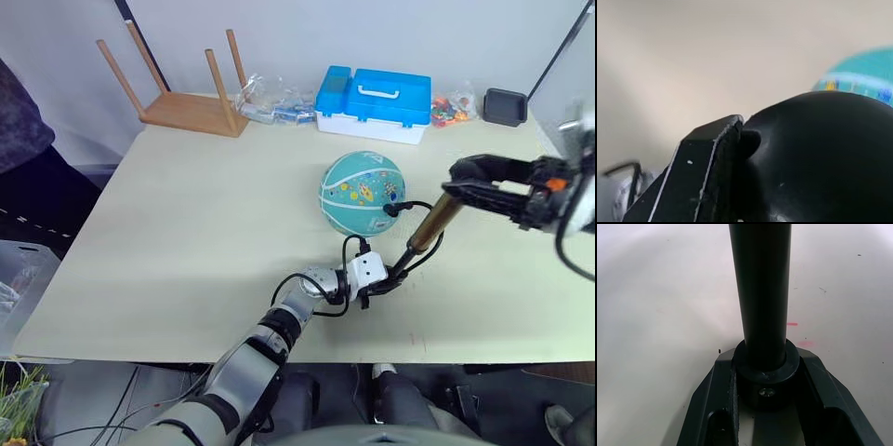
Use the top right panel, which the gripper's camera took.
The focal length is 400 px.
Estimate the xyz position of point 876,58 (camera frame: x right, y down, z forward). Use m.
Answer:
(0.095, -0.038, 0.280)

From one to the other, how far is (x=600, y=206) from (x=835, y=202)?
281 mm

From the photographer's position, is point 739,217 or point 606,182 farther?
point 606,182

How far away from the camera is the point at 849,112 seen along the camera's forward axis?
0.287 feet

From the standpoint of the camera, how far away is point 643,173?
35.2 centimetres

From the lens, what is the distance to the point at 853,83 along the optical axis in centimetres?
27.4

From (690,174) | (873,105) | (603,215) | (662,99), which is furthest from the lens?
(662,99)

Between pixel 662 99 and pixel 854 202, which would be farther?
pixel 662 99

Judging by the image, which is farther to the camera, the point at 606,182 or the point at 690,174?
the point at 606,182

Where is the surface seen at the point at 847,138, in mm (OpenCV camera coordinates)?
(21, 6, 81)

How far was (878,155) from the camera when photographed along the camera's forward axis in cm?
7.8

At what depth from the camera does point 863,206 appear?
7.1 cm

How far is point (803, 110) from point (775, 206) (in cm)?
2.5

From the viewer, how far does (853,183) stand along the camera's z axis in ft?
0.24

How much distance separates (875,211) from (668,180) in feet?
0.12

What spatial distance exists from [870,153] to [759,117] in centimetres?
3.0

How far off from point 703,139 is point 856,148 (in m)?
0.03

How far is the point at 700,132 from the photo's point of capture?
0.09 m

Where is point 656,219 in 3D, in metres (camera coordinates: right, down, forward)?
(-0.013, 0.017, 0.063)

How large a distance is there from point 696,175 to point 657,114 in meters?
0.47

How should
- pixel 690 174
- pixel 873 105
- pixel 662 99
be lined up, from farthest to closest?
pixel 662 99 → pixel 873 105 → pixel 690 174

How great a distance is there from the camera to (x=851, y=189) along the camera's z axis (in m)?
0.07

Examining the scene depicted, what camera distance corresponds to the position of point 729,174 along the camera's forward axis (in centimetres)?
8.3
